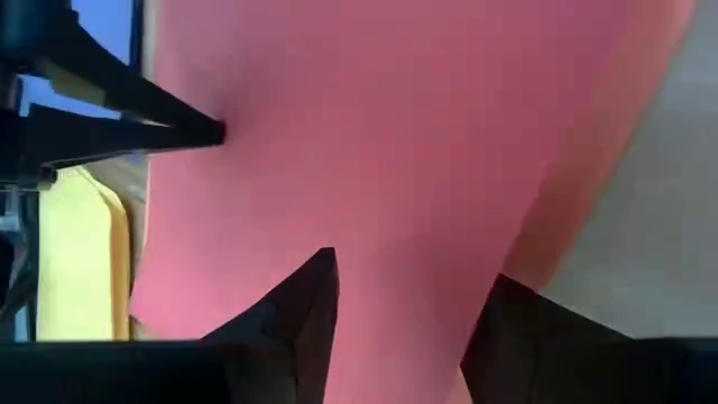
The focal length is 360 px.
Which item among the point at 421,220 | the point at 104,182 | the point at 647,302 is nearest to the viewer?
the point at 647,302

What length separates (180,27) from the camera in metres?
0.206

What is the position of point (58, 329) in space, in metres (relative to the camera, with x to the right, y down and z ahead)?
(-0.322, 0.135, 0.389)

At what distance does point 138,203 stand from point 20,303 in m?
0.292

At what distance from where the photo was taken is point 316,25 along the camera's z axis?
0.145m

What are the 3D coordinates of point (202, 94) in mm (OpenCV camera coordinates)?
(-85, -59, 198)

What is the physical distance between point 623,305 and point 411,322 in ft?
0.210

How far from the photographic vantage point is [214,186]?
197 mm

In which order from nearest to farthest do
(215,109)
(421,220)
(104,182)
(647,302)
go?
(647,302) < (421,220) < (215,109) < (104,182)

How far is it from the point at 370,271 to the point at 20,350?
0.112 metres

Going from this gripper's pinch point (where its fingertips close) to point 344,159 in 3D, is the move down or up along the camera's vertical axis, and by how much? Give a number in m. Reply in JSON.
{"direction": "up", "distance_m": 0.036}

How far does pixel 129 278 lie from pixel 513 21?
30.3 cm

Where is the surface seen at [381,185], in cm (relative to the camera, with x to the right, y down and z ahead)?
(0.8, -0.7, 13.3)

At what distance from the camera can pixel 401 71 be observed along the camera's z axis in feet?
0.406

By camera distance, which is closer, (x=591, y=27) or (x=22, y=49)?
(x=591, y=27)

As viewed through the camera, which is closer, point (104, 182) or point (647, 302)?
point (647, 302)

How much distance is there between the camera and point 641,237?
86mm

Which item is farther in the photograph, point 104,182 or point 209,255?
point 104,182

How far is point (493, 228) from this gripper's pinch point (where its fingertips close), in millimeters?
32

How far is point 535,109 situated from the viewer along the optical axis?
0.100 meters

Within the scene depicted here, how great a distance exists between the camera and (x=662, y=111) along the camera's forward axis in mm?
82

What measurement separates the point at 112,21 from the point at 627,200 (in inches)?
12.49

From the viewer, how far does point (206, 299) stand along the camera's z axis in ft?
0.690

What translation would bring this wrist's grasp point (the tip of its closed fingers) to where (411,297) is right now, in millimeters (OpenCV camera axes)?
(8, 15, 20)

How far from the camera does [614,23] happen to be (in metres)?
0.087

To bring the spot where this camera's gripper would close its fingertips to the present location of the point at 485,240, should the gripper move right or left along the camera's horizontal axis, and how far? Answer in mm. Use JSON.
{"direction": "right", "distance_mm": 28}

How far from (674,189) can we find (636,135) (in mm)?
15
